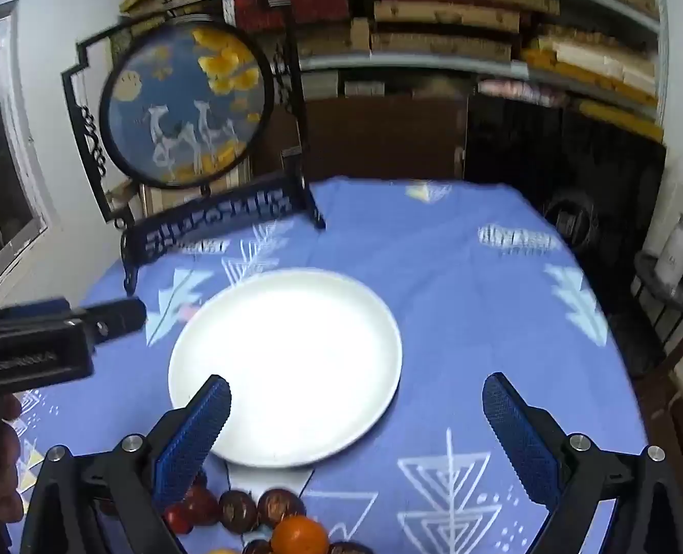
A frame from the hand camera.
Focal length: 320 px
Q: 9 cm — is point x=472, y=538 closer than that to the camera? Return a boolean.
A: False
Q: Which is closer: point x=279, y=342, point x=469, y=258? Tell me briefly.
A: It looks like point x=279, y=342 is nearer.
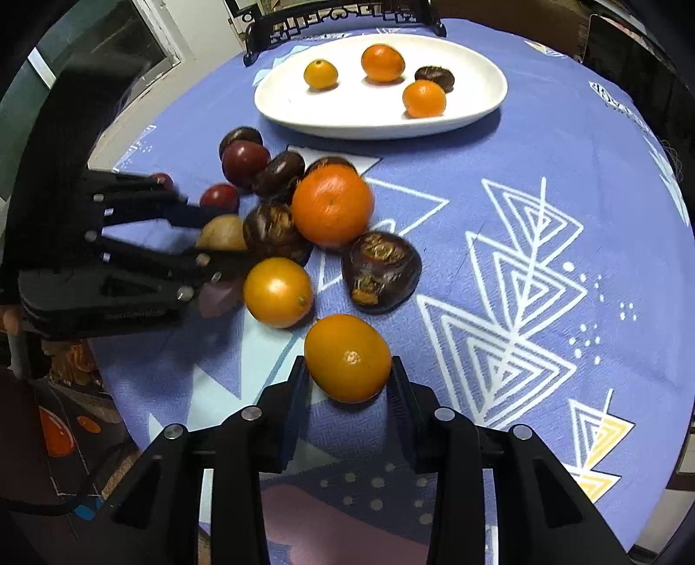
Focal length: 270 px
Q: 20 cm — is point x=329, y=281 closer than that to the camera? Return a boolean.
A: True
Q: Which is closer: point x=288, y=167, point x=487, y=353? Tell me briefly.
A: It looks like point x=487, y=353 is nearer.
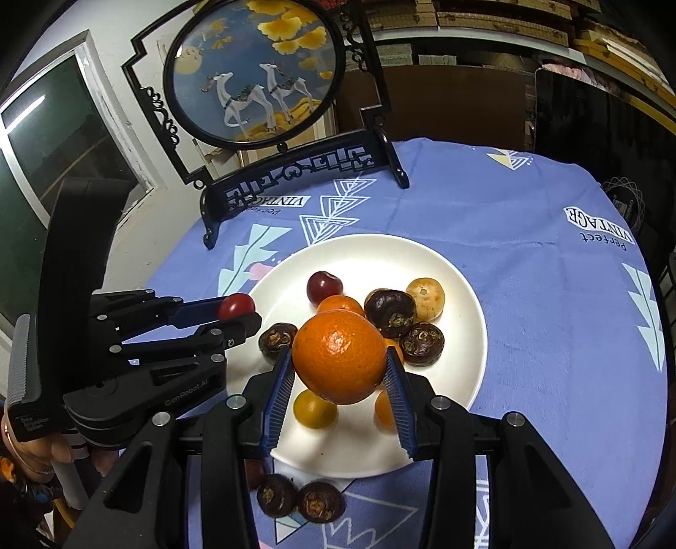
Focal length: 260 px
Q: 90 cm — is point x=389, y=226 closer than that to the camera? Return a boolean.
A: True
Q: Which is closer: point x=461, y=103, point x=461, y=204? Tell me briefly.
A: It looks like point x=461, y=204 is nearer.
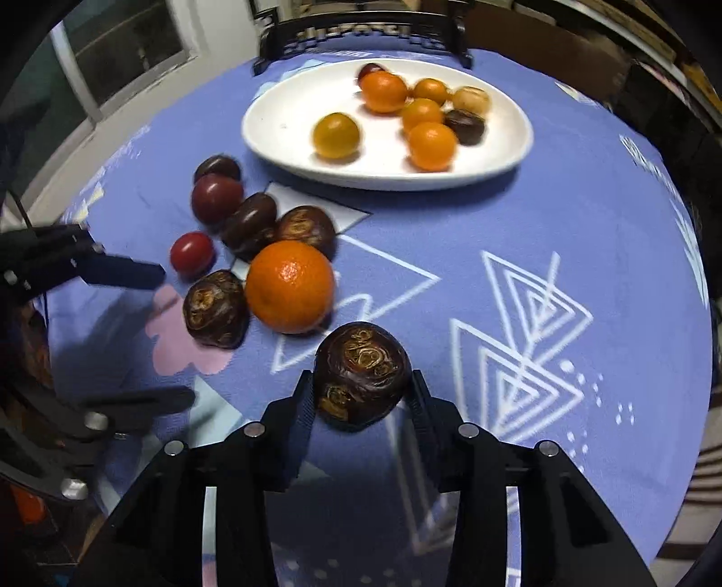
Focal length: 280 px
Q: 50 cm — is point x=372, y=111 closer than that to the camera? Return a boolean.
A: True
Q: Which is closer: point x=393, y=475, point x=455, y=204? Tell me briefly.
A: It looks like point x=393, y=475 is nearer.
